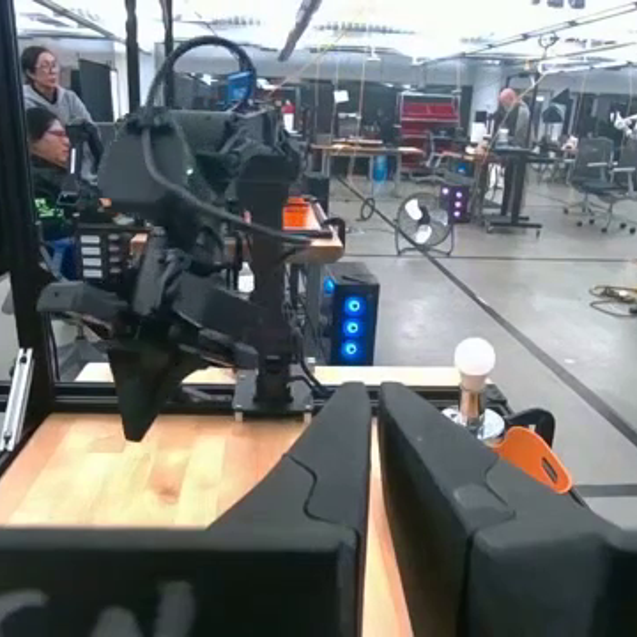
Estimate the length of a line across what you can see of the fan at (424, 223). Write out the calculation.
Actual size ≈ 54.2 cm
Opposite edges: (397, 223), (450, 223)
Apparent size = 450 − 397 = 53 px
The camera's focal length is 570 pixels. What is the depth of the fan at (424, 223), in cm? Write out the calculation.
Depth = focal length × actual size ÷ apparent size = 570 × 54.2 ÷ 53 = 582.9 cm
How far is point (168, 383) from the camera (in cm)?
45.0
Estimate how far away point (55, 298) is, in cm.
40.6
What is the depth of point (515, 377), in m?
3.21
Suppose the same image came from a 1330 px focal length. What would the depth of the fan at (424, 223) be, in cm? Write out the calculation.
Depth = focal length × actual size ÷ apparent size = 1330 × 54.2 ÷ 53 = 1360.1 cm
